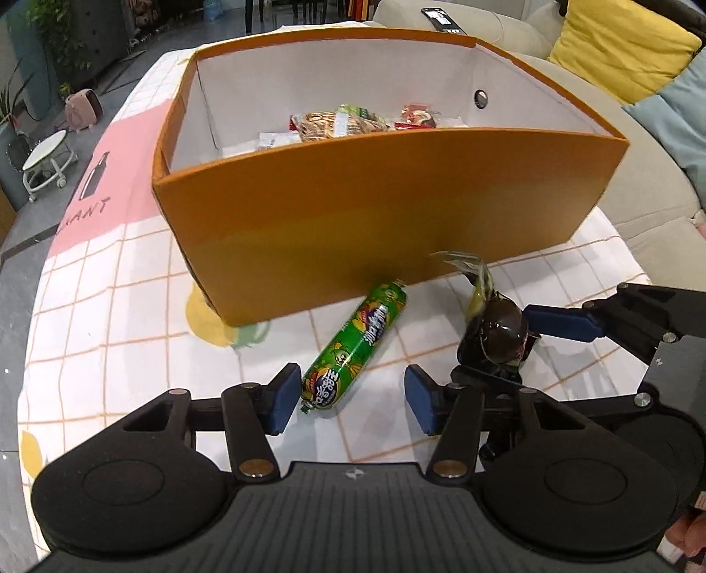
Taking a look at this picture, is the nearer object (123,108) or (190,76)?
(190,76)

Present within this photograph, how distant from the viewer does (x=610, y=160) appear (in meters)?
0.163

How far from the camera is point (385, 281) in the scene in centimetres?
20.1

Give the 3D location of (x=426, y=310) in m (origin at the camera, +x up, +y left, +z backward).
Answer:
(-0.010, -0.045, -0.204)

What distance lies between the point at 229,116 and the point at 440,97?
0.228 metres

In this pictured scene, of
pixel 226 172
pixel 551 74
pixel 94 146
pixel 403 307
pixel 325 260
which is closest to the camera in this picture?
pixel 226 172

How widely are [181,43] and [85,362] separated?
3.488 metres

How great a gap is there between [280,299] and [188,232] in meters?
0.072

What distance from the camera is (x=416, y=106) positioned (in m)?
0.290

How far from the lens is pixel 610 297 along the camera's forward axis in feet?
0.432

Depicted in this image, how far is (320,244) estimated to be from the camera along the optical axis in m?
0.153

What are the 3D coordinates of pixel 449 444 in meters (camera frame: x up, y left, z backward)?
(-0.035, -0.022, -0.069)

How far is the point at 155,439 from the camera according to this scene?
61mm

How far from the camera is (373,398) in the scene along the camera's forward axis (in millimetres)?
174

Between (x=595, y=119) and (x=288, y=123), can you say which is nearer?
(x=595, y=119)

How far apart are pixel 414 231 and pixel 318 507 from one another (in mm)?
142

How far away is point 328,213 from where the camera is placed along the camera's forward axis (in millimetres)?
138

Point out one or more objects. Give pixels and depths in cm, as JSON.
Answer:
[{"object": "green sausage", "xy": [358, 348], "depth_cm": 16.2}, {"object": "orange box", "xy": [375, 221], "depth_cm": 15.2}]
